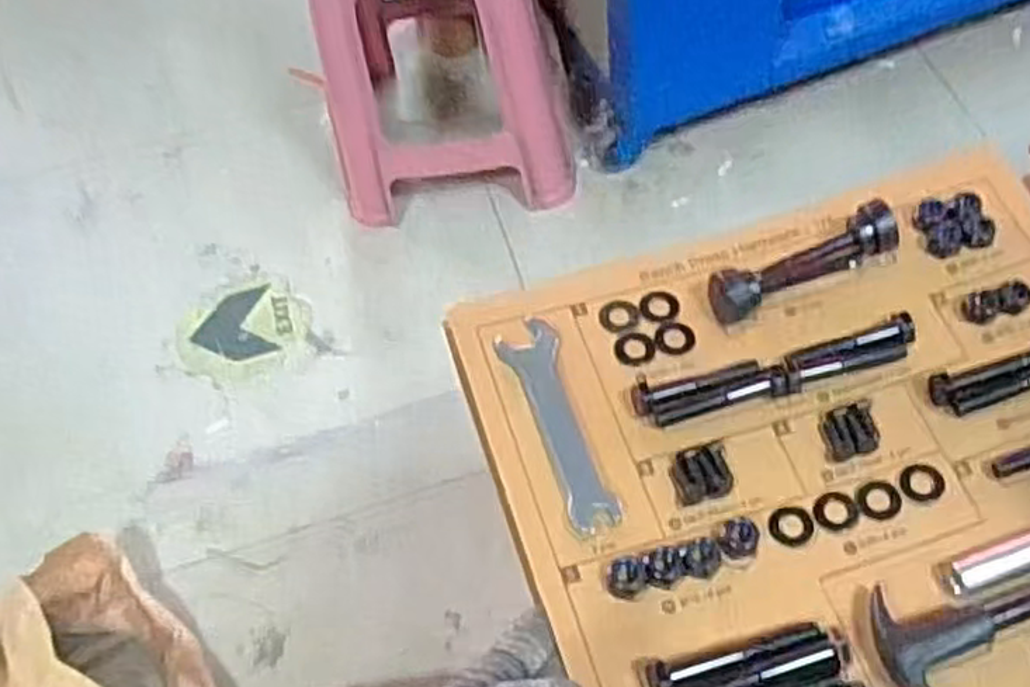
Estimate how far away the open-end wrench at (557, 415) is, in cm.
43.2
